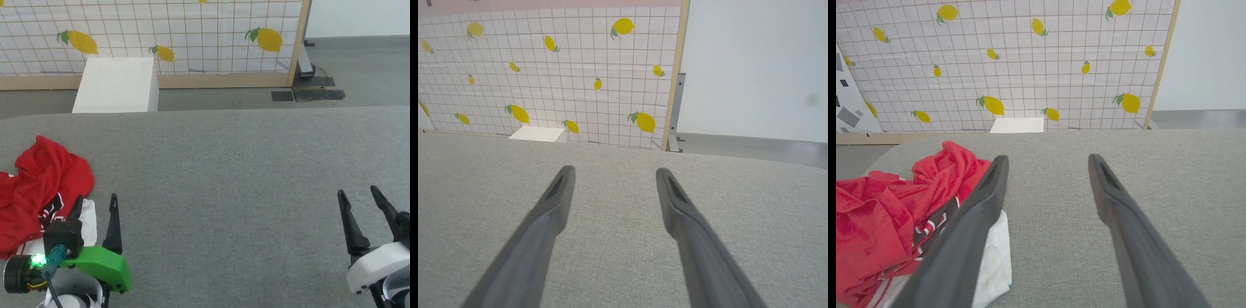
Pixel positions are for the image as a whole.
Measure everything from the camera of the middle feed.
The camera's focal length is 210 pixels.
Input: distance camera the point at (x=421, y=246)
I need it in inches.
Output: 8.7
Input: How much distance separates the camera from the point at (x=806, y=135)? I need it in inches.
Output: 42.0
Input: Need to know the nearer one: the point at (x=527, y=282) or the point at (x=607, y=97).
Output: point at (x=527, y=282)
Input: Tell me the distance from the viewpoint to the point at (x=433, y=184). I need it in inches.
Output: 12.1
Input: Next: the point at (x=435, y=287) or the point at (x=816, y=52), which is closer to the camera?
Output: point at (x=435, y=287)
Input: What's the spatial distance between the point at (x=421, y=246) and the point at (x=806, y=135)? I need it in inches.
Output: 56.1
